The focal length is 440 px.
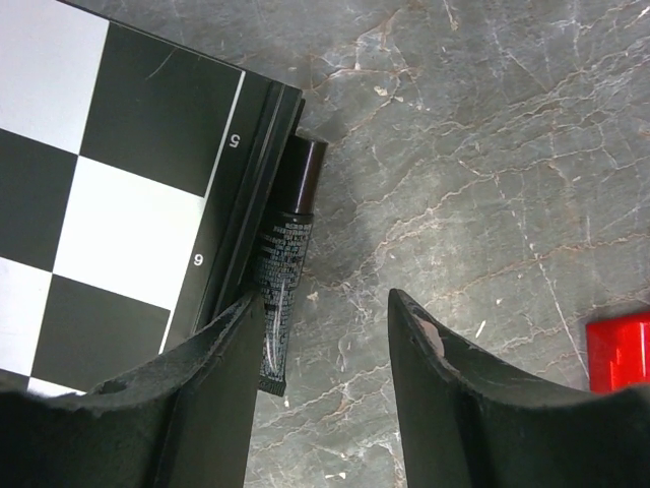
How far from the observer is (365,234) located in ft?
0.537

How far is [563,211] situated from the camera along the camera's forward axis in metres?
0.163

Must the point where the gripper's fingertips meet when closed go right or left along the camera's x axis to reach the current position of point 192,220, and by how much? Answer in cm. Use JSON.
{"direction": "left", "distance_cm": 3.7}

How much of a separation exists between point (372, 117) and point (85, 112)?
0.290ft

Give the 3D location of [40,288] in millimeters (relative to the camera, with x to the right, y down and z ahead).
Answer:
(-83, 13, 127)

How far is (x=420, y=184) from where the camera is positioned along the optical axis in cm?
15.9

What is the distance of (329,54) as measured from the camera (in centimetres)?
14.8

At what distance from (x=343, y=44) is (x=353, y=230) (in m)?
0.064

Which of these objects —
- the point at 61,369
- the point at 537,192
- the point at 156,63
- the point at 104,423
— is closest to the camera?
the point at 104,423

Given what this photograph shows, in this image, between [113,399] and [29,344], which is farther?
[29,344]

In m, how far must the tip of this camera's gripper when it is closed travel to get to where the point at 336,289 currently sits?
0.020

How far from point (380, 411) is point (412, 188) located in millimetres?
93

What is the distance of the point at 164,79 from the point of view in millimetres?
114

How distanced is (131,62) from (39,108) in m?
0.028

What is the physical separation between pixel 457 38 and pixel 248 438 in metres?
0.141

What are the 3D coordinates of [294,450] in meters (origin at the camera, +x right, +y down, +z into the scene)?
(-0.013, 0.088, 0.186)

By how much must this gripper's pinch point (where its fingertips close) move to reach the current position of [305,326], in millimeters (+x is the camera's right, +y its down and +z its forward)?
(-7, 13, 23)

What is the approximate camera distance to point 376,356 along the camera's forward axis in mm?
176

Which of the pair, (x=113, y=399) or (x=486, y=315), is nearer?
(x=113, y=399)

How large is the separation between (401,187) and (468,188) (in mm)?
25

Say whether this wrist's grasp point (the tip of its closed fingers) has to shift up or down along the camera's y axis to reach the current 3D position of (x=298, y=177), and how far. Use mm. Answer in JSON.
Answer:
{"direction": "up", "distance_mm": 39}

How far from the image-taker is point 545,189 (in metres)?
0.160

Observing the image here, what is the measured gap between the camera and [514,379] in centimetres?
7.5

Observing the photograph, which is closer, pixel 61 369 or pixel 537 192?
pixel 61 369

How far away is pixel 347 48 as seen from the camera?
0.484 ft

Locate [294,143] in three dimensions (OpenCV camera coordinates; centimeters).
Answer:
(-0.9, -2.9, 12.6)

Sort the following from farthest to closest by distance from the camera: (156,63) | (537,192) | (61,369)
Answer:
(537,192) > (61,369) > (156,63)
